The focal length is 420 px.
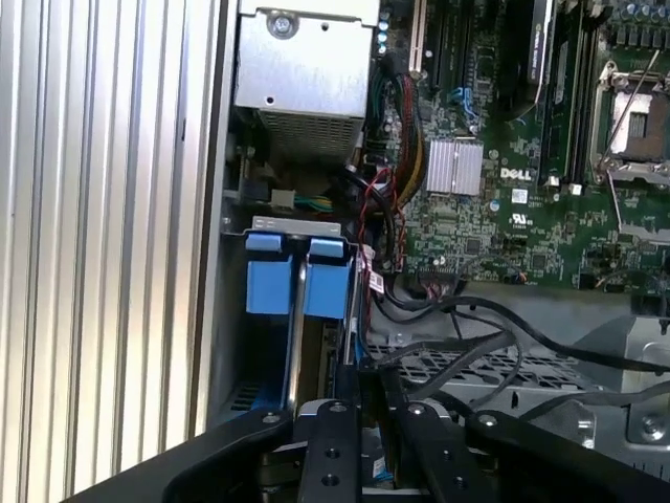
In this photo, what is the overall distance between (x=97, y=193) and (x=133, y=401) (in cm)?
18.3

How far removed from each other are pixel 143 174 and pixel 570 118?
1.157 feet

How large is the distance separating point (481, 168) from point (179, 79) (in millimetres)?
268

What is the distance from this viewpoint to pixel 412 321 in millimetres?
357

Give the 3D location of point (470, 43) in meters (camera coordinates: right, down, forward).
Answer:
(0.113, -0.177, 0.342)

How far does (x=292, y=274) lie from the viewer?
213 mm

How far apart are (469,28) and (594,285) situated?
24.0 centimetres

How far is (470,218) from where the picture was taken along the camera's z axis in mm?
349

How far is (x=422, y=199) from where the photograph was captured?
0.346 meters

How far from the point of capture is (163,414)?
360 mm

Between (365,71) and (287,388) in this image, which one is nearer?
(365,71)

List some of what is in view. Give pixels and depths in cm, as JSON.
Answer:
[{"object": "motherboard", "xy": [544, 220], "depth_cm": 35.4}]

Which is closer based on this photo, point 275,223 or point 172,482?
point 172,482

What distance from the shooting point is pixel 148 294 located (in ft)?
1.171

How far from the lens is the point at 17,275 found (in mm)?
353

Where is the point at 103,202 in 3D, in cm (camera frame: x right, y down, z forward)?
(-19.8, -4.7, 35.3)

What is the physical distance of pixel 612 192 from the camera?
34.8cm
